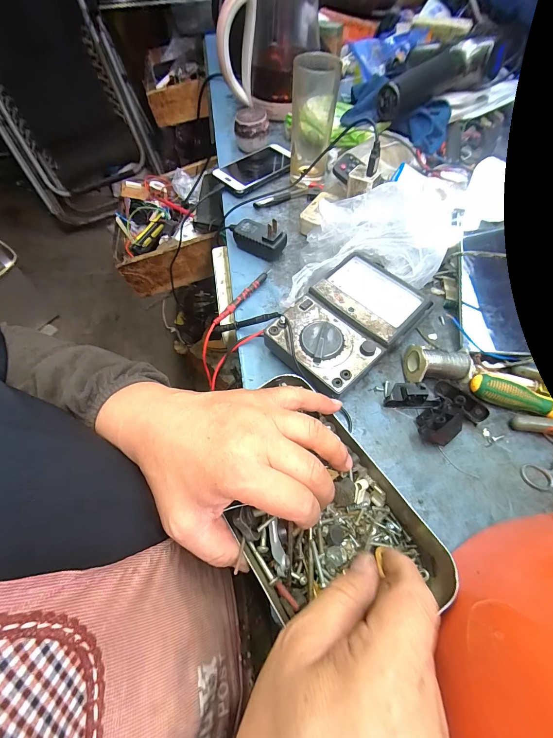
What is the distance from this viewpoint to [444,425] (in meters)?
0.299

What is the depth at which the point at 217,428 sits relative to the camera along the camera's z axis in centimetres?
20.4

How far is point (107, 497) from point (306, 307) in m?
0.261

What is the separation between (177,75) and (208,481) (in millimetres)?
1409

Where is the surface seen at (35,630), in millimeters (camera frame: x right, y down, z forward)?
(-106, 115, 135)

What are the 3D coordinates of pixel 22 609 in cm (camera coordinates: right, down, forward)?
(-10.9, 10.4, 13.2)

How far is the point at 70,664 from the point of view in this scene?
0.144 metres

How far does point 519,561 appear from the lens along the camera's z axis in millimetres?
212

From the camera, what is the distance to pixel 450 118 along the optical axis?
529 mm

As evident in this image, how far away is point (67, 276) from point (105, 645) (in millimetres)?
1936

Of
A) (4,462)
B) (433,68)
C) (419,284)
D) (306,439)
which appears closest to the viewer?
(4,462)

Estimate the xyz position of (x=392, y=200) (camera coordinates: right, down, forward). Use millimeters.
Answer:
(120, -173, 315)

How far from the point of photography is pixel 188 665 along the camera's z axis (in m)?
0.194

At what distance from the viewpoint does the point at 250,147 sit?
1.880 feet

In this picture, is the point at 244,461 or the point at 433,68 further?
the point at 433,68

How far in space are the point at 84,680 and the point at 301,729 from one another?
10.5 centimetres

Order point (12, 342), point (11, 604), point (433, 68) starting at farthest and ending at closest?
point (433, 68) → point (12, 342) → point (11, 604)

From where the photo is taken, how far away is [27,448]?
0.171 m

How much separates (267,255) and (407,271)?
0.622 ft

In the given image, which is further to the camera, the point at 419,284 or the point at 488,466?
the point at 419,284

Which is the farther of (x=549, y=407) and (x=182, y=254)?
(x=182, y=254)

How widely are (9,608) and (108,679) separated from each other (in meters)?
0.070

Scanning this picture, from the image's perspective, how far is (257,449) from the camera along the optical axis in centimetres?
19.4
